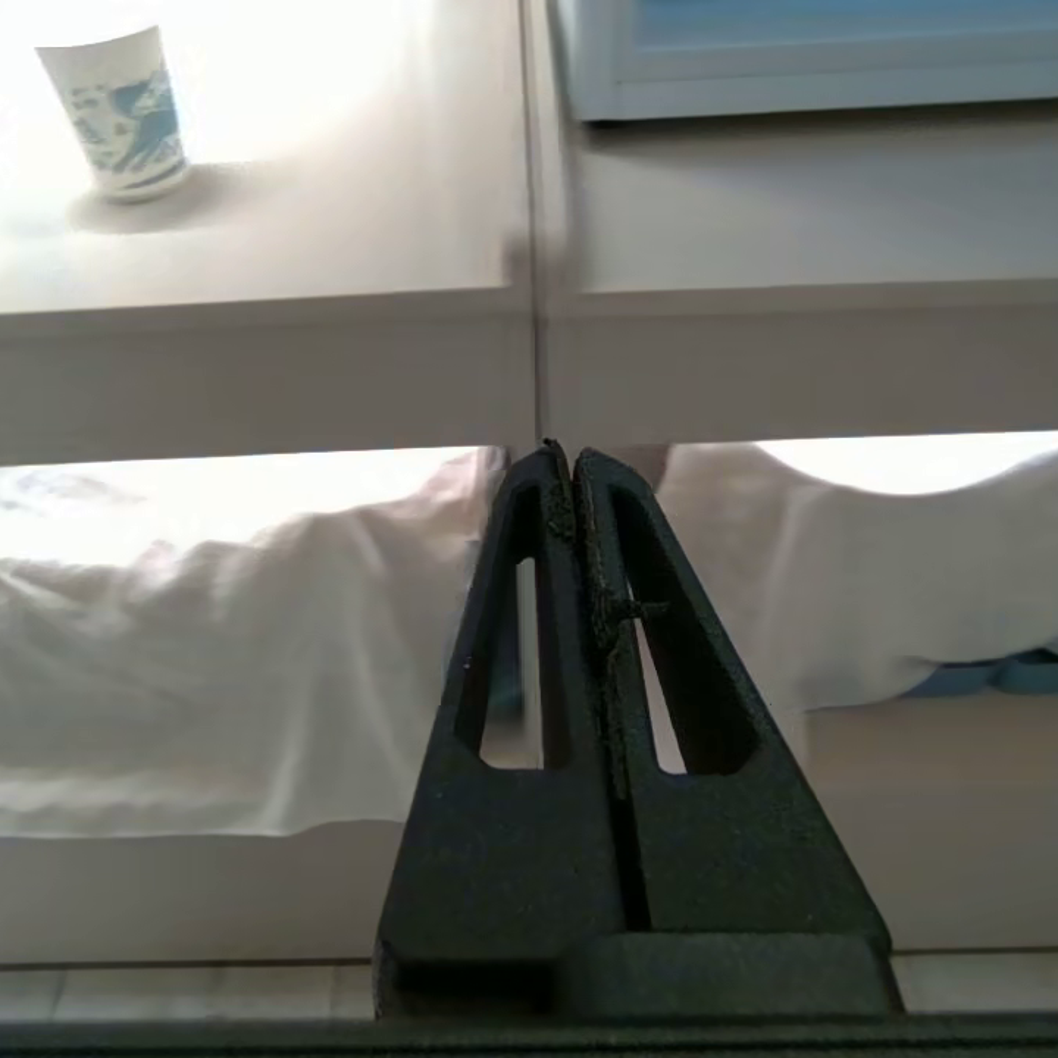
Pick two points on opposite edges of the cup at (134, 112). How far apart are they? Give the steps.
Actual size ~ 5.3 cm
Edges: (72, 126), (174, 104)
Size in the image = sqrt((174 - 72)**2 + (126 - 104)**2) = 104 px
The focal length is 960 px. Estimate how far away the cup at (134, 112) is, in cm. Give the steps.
Distance from the camera = focal length * actual size / size in the image = 960 * 5.3 / 104 = 48.9 cm
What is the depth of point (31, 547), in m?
0.797
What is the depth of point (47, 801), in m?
0.828
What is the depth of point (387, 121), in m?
0.583
